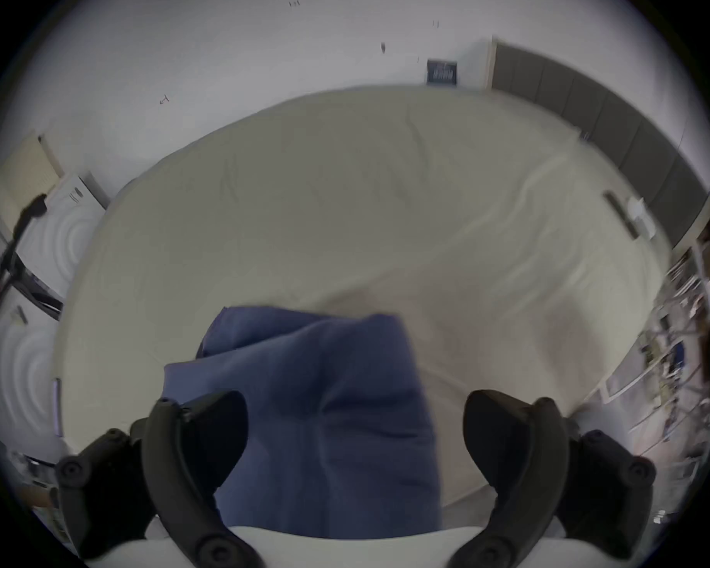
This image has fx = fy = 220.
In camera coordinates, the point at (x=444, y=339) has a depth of 194mm.
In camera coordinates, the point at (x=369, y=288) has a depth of 225mm.
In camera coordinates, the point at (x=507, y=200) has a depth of 292mm.
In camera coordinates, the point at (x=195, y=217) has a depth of 320mm.
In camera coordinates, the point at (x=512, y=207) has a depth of 283mm.
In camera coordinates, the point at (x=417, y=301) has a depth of 215mm.
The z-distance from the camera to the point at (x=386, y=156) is 359mm.
